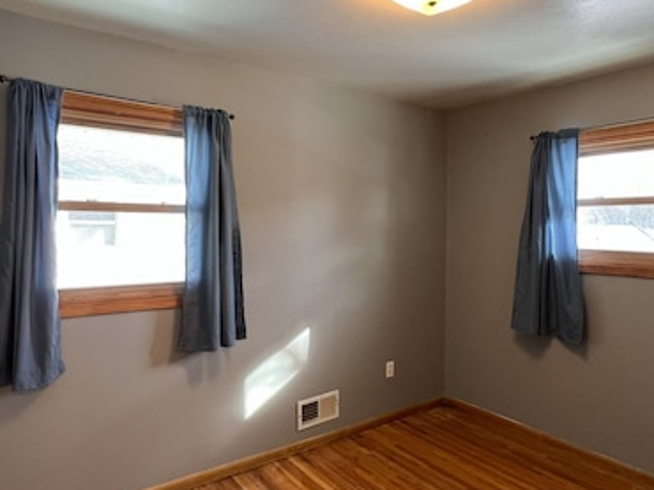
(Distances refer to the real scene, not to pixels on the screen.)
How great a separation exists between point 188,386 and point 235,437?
18.9 inches

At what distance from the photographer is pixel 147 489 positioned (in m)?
2.52

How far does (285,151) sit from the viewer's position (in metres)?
2.96

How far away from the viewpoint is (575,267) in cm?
310

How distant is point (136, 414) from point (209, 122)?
1.63 m

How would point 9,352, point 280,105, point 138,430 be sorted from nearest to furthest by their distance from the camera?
1. point 9,352
2. point 138,430
3. point 280,105

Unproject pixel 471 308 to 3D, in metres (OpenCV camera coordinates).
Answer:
(1.15, 0.50, 3.79)

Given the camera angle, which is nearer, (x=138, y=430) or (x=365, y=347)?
(x=138, y=430)

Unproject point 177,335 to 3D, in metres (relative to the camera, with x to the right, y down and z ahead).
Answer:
(-0.84, 0.50, 2.59)

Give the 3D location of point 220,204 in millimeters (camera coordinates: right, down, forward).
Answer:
(-607, -233, 2578)

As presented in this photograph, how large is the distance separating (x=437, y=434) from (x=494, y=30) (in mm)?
2656

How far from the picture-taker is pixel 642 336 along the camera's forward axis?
9.34 feet

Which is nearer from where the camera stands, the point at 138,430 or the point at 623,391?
the point at 138,430

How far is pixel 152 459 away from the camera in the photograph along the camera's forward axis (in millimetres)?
2533

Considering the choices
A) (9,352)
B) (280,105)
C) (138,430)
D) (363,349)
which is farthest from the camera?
(363,349)

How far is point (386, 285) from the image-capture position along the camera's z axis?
358cm

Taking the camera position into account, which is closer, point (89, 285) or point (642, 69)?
point (89, 285)

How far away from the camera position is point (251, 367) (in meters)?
2.89

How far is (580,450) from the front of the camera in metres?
3.14

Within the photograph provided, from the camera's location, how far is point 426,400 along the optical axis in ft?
12.7

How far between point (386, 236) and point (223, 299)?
4.80ft

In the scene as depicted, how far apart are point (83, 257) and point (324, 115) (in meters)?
1.75

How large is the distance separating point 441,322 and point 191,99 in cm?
266
